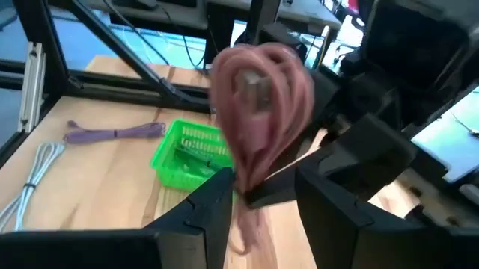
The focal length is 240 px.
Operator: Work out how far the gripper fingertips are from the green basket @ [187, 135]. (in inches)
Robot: 13.6 in
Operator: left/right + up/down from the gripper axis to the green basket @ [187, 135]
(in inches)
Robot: left 4.5 in; down 3.9 in
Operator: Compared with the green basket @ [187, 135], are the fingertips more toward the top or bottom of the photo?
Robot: bottom
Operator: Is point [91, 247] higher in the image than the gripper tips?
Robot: no
